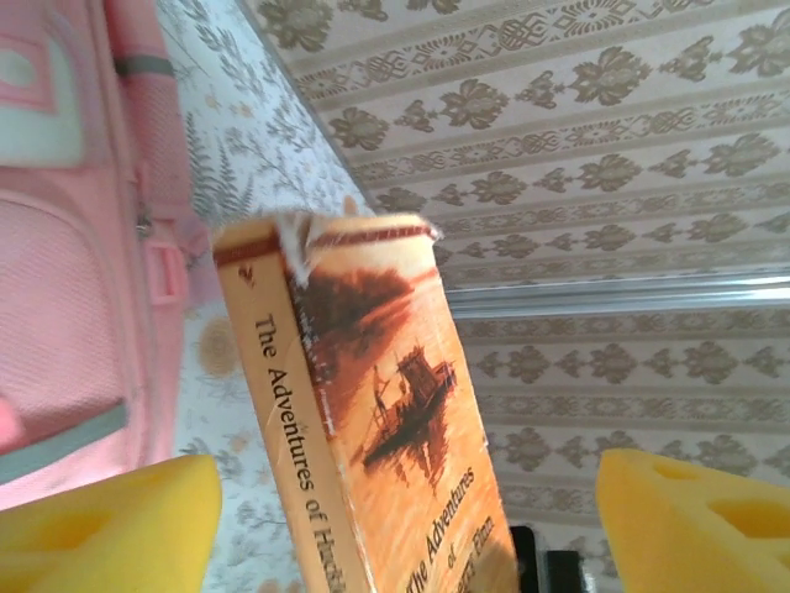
The book at <372, 395> sideways from the fingers: how far? Use a full sentence.
The left/right displacement of the book at <372, 395> relative to the tool tip is 0.9 cm left.
How far forward of the tool tip is the book at <372, 395>, along the tool axis? Use a full sentence.
Looking down the gripper's axis, the fingertips are behind the book at <372, 395> by 3.9 cm.
